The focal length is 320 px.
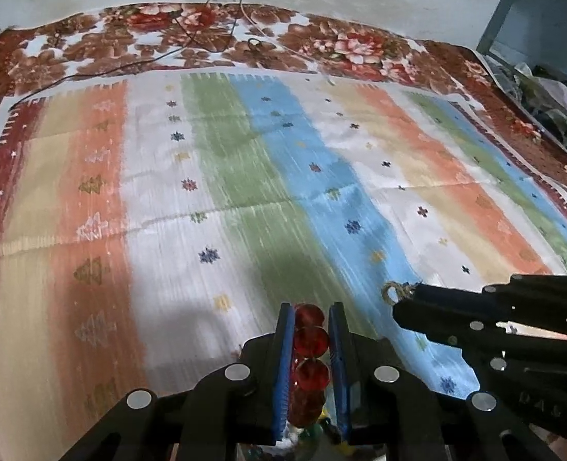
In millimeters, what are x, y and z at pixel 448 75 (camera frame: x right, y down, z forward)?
(619, -605, 995)

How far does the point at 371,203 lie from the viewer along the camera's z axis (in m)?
0.446

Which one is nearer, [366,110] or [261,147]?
[261,147]

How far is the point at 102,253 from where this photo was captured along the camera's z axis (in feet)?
1.013

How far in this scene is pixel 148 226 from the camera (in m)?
0.347

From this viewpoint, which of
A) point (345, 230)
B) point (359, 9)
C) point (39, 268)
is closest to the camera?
point (39, 268)

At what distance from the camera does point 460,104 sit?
3.048 feet

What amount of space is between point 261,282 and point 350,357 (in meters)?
0.253

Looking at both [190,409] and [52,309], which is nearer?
[190,409]

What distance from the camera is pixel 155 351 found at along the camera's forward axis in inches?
9.95

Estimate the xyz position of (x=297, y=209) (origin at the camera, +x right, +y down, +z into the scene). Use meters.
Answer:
(0.019, -0.028, 0.416)

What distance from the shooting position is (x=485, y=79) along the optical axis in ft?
3.235

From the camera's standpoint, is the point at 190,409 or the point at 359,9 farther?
the point at 359,9

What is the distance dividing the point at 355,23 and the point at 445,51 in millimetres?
404

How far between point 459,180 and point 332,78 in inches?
16.70

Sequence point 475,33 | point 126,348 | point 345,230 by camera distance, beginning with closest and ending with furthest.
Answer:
point 126,348
point 345,230
point 475,33

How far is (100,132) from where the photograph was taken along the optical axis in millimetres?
437

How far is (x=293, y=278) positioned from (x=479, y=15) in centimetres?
154.4

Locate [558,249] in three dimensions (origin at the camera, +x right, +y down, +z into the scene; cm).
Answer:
(59.0, 3.8, 49.4)

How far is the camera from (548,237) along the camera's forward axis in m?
0.512

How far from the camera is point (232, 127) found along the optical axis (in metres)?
0.511

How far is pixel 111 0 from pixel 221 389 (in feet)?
3.758

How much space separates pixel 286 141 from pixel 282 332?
44.8 centimetres
